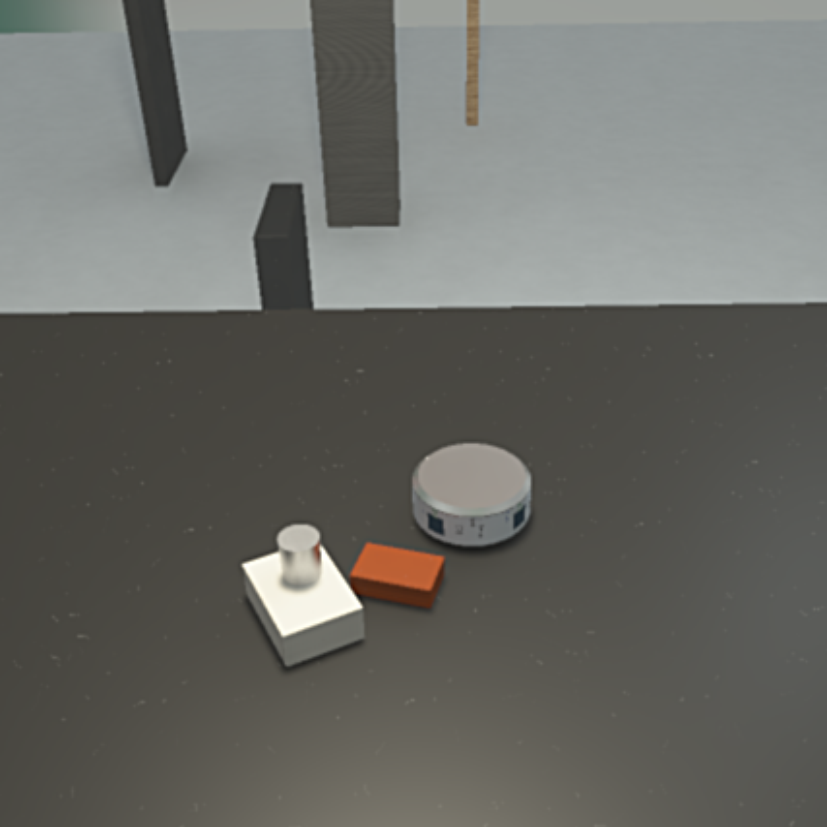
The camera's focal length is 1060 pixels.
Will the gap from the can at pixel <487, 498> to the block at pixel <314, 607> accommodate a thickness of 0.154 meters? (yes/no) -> no
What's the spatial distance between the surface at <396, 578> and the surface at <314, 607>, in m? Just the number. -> 0.062
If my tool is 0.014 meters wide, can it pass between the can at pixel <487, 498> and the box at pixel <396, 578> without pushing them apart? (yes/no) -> yes
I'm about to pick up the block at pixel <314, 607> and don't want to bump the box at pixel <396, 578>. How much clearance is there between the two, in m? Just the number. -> 0.009
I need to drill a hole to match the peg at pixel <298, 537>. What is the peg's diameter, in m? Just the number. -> 0.027
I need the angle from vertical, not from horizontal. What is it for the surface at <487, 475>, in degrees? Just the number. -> 90
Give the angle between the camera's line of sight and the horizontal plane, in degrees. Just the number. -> 34
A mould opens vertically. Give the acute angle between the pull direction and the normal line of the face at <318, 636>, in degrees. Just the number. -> 89
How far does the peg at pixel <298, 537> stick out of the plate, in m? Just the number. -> 0.029
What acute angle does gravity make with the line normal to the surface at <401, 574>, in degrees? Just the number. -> 2
